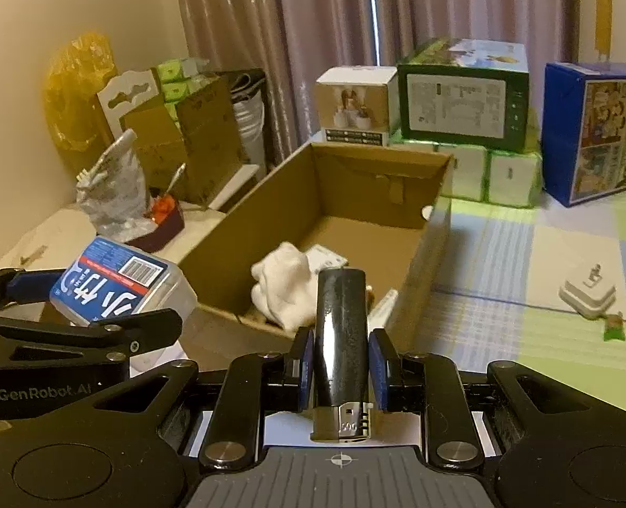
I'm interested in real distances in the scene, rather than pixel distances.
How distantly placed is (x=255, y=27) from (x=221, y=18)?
0.266 meters

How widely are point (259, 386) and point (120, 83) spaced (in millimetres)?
1674

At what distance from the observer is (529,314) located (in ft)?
1.375

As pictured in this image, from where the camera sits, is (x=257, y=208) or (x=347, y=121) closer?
(x=257, y=208)

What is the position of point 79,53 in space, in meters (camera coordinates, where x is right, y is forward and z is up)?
(-0.980, 1.267, 0.811)

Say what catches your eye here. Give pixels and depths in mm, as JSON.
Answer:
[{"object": "black lighter", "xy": [342, 332], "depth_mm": 147}]

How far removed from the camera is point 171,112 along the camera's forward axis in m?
1.204

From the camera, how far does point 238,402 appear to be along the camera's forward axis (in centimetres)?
7.5

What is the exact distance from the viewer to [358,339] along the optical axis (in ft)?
0.477

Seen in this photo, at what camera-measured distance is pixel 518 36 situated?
1.228 metres

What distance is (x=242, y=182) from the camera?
1.553 m

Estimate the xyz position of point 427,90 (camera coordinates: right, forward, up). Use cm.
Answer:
(17.0, 54.4, 24.8)

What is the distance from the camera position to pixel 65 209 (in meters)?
1.534

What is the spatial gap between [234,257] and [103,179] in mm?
921

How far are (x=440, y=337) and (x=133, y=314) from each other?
34.8 centimetres

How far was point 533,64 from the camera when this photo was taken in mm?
1261

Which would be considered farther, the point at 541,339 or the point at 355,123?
the point at 355,123

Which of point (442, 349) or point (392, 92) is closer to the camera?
point (442, 349)
